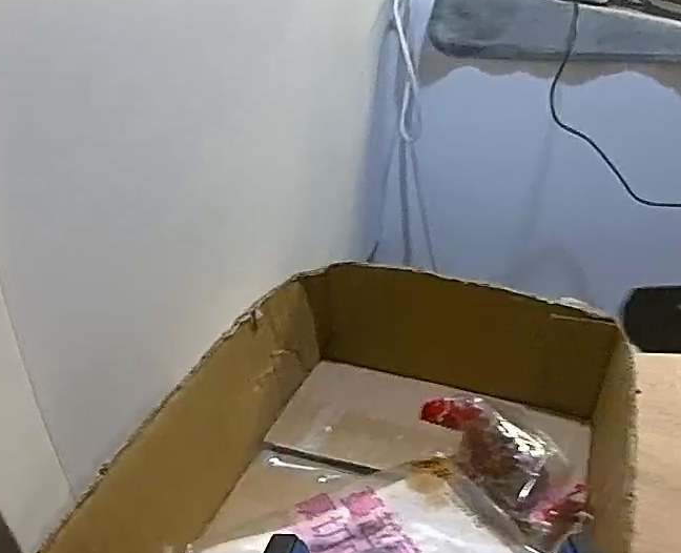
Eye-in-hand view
1. From where this photo was taken, how far away is pixel x=657, y=271? Use a full sentence.
The depth of pixel x=657, y=271 is 75.2 centimeters.
2. From where this photo was taken, how far away is pixel x=27, y=439? Use a full sentence.
The depth of pixel x=27, y=439 is 18.6 centimeters.
3. From where this photo was taken, how far away is pixel x=193, y=362? Use a full sentence.
The depth of pixel x=193, y=362 is 33.4 centimeters.
4. From where this photo was taken, how far away is pixel x=358, y=69? Use a full sentence.
The depth of pixel x=358, y=69 is 60.3 centimeters.
5. From where this photo was taken, how far away is pixel x=23, y=232? Use a full sentence.
The depth of pixel x=23, y=232 is 18.9 centimeters.
6. From where this photo was taken, how far away is pixel x=614, y=275? Use a full sentence.
The depth of pixel x=614, y=275 is 77.0 centimeters.
